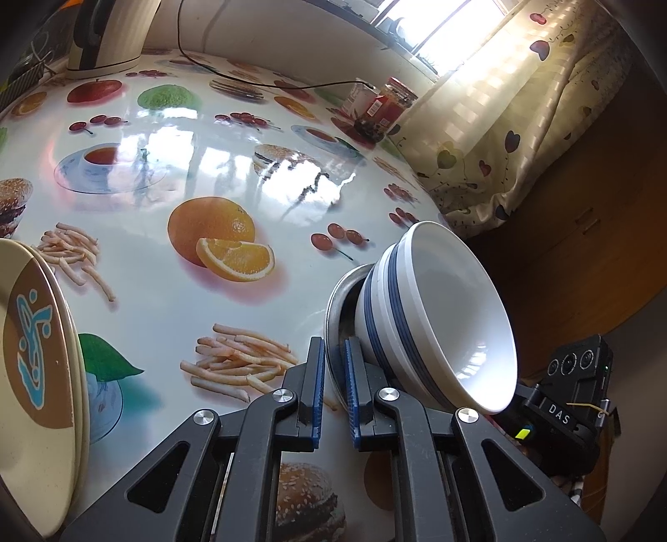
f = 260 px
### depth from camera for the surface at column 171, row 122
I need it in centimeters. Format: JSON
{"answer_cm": 19}

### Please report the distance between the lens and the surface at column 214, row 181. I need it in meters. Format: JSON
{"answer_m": 0.18}

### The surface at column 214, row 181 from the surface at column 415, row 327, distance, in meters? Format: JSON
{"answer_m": 0.19}

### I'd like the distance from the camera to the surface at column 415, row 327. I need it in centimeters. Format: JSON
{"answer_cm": 9}

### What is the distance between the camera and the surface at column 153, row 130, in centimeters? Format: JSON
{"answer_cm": 17}

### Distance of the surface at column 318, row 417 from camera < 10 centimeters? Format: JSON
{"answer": true}

